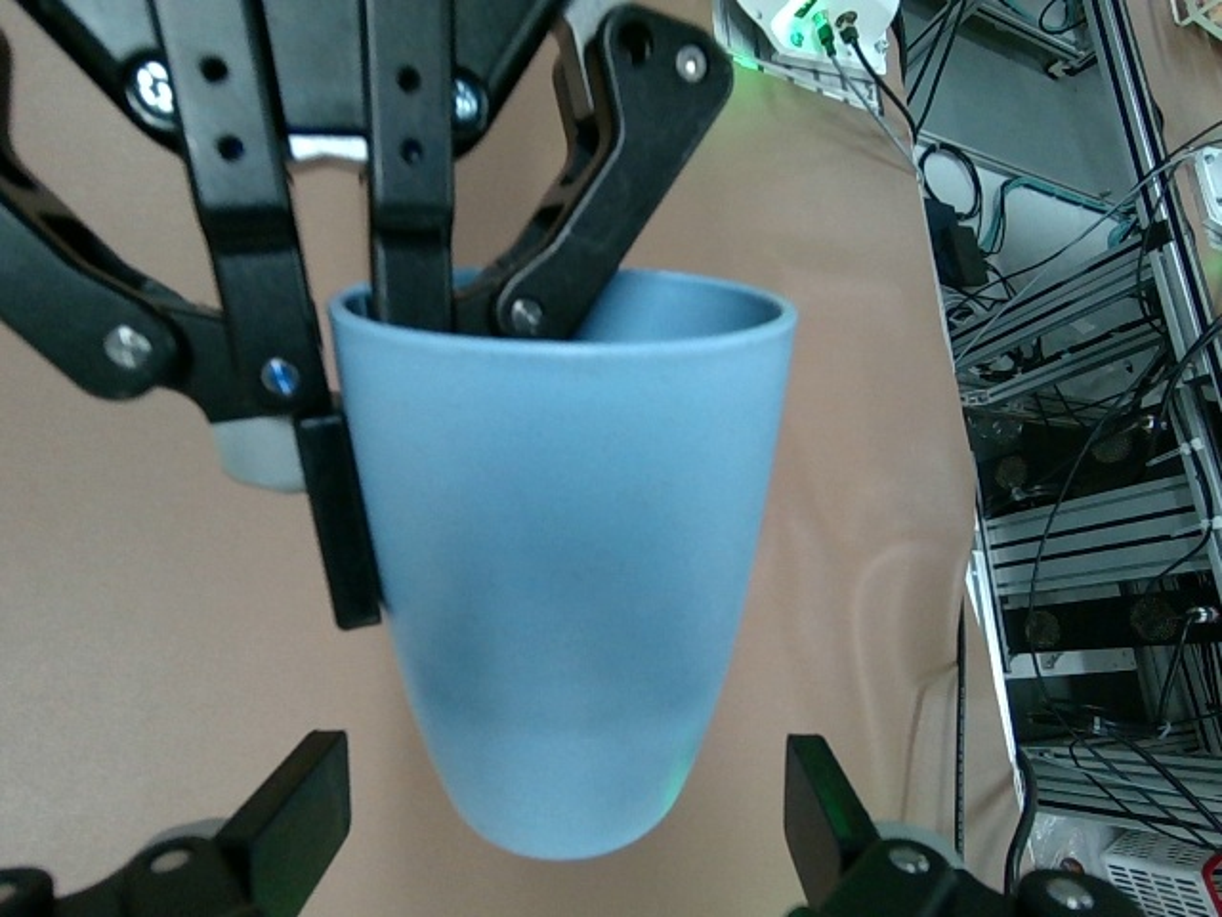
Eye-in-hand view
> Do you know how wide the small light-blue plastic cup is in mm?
approx. 65 millimetres
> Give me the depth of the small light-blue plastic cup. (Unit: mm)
approx. 109 millimetres
